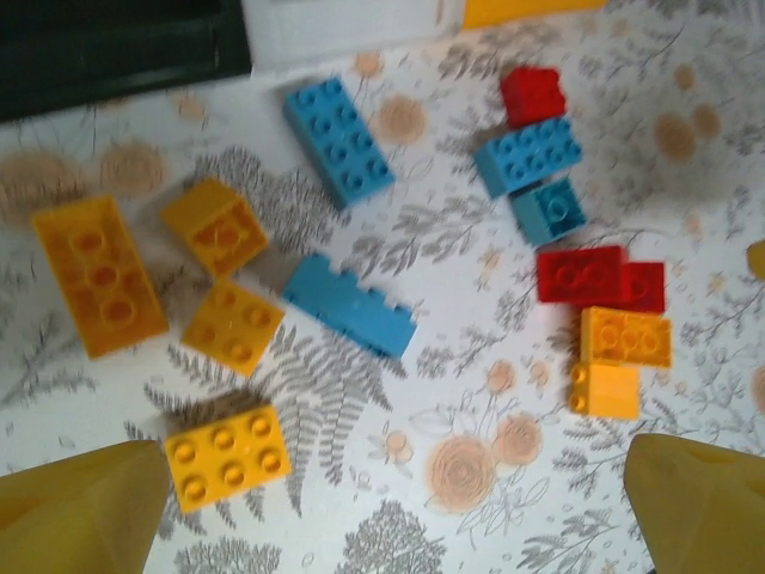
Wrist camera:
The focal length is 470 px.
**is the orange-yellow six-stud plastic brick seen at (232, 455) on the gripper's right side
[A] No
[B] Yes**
[A]

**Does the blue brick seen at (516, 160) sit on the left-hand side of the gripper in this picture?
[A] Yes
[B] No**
[B]

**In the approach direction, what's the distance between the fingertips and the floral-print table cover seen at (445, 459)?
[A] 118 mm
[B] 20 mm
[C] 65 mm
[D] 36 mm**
[A]

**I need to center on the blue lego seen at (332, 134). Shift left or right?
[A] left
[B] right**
[A]

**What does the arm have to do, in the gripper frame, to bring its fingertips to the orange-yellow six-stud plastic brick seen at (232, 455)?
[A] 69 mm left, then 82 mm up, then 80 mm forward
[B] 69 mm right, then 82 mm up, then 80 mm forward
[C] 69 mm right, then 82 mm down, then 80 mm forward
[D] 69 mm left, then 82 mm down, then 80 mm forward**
[D]

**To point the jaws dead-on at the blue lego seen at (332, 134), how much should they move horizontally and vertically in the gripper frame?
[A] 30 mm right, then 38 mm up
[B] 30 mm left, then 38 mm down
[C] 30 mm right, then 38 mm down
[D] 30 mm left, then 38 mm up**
[D]

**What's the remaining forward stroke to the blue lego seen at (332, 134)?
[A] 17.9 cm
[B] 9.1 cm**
[A]

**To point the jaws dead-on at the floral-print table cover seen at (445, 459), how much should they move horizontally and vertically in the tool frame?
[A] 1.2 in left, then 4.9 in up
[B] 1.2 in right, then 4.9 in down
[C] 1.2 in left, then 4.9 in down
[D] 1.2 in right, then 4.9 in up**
[B]

